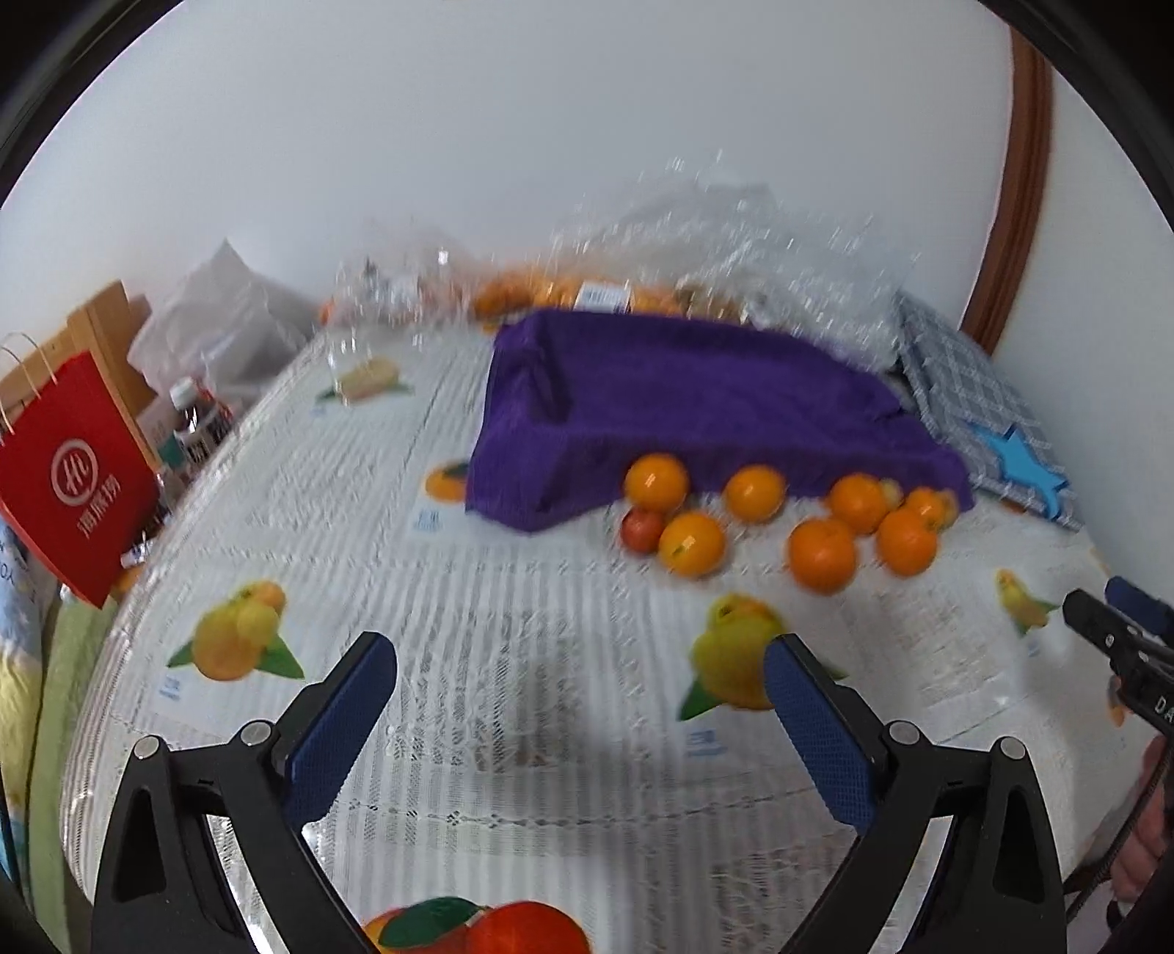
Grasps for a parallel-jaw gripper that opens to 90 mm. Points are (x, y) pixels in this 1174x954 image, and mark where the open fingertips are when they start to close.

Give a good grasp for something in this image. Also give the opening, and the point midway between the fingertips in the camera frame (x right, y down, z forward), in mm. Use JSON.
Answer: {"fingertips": [[770, 531], [862, 597]], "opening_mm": 64, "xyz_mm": [126, 30, 215]}

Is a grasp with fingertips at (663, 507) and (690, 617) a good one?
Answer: No

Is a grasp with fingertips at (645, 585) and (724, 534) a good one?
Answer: Yes

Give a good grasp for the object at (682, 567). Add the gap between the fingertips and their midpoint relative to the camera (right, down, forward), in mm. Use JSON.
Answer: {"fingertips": [[628, 583], [737, 534]], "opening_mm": 70, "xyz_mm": [53, 24, 216]}

